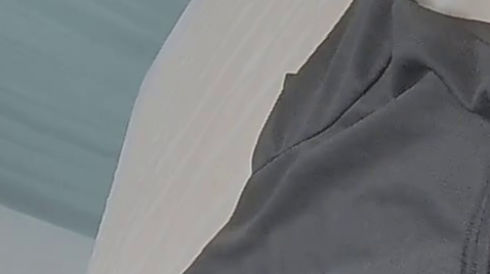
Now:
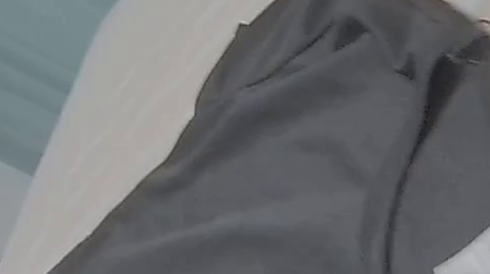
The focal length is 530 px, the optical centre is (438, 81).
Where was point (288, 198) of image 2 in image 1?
[371, 257]
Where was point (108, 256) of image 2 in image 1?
out of view
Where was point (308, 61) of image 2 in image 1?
[368, 108]
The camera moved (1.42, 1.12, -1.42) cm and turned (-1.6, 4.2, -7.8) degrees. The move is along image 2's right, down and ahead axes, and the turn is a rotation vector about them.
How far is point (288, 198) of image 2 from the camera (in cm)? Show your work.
Match in image 1: (371, 257)
Lens distortion: too large to triangulate
Depth by eye ≈ 24.5 cm
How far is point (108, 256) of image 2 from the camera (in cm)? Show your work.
Match in image 1: out of view, so can't triangulate
Depth by eye ≈ 36.3 cm
